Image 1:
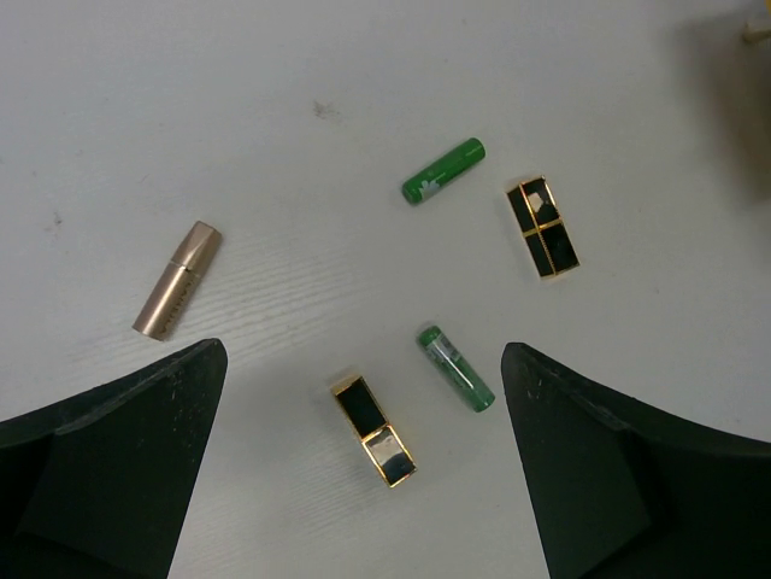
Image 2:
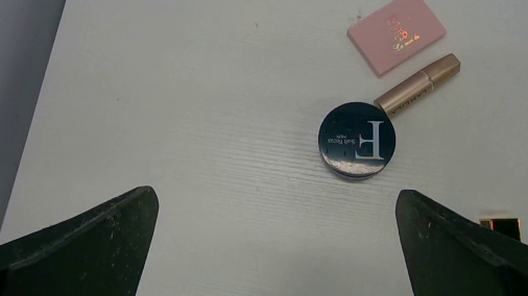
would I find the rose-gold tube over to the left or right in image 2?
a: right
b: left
a: right
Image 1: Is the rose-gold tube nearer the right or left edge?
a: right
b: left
b: left
